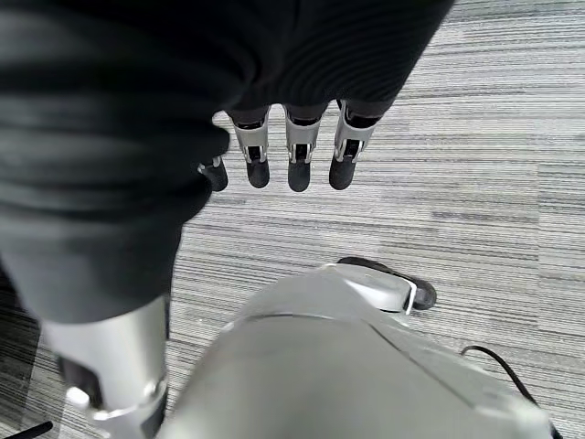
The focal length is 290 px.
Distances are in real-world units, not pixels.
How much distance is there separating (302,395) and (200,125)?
4.49 inches

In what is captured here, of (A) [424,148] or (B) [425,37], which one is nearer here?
(B) [425,37]

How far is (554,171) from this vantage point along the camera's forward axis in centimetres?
52.9

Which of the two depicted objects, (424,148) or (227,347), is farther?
(424,148)

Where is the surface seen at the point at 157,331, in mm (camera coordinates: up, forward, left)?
(-22, 65, 27)

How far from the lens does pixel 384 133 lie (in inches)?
24.12

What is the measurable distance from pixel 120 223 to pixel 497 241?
65.7 cm

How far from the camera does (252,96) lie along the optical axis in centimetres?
8.5

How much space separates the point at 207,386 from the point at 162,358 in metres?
0.062

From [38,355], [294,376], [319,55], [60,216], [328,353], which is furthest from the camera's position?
[38,355]

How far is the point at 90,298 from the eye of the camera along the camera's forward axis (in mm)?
52

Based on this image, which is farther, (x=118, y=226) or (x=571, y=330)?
(x=571, y=330)

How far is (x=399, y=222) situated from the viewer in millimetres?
583

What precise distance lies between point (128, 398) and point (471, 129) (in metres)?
0.695

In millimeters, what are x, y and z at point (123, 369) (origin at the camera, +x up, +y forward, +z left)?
(-28, 60, 32)

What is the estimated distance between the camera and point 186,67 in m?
0.050

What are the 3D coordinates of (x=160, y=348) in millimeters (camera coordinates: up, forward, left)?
(-27, 68, 28)

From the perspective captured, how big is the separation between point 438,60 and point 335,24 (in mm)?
703

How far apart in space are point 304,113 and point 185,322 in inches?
26.36

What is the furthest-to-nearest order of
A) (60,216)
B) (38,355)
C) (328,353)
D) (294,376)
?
(38,355)
(328,353)
(294,376)
(60,216)

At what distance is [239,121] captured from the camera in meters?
0.127

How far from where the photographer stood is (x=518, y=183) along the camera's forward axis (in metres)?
0.541

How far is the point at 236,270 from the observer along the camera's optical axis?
674 mm
